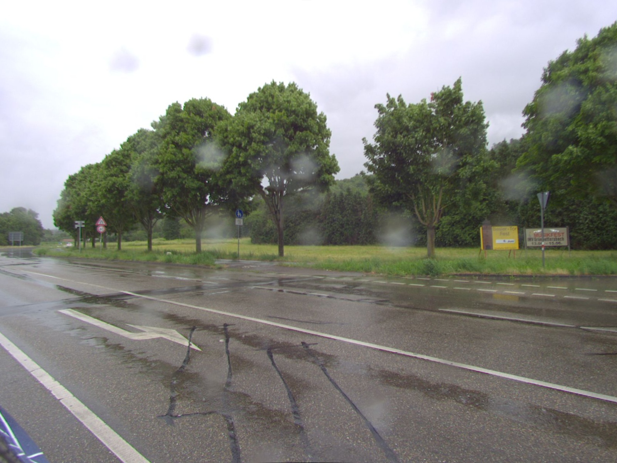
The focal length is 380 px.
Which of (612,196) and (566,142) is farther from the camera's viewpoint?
(612,196)

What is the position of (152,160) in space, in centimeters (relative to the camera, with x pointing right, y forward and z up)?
(-1131, 2795, 503)

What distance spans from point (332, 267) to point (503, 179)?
34.9m

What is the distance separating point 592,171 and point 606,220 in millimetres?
20337

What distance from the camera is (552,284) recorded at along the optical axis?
13.9 m

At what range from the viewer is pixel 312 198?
1056 inches

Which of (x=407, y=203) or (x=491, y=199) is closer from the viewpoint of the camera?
(x=407, y=203)

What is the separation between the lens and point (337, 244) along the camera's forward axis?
193ft

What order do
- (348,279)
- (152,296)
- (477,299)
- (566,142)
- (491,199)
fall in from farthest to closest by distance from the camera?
(491,199), (566,142), (348,279), (477,299), (152,296)

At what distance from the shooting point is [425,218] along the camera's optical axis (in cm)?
2037

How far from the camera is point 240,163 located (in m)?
22.0

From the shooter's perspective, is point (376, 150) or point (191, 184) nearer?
point (376, 150)

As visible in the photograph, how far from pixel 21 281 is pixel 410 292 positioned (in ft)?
48.5

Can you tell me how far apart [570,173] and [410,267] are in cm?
1175

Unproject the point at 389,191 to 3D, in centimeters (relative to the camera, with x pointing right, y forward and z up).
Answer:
(427, 2021, 205)

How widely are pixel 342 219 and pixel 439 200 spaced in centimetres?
3698

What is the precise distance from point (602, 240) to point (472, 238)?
11744 millimetres

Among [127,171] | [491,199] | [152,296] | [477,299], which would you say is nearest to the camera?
[152,296]

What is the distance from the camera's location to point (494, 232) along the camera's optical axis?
72.7 ft

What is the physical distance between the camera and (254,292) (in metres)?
10.4

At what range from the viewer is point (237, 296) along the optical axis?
25.9m

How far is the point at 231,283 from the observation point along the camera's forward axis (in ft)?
41.5

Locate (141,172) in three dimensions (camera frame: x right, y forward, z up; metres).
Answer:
(-12.23, 28.21, 4.21)
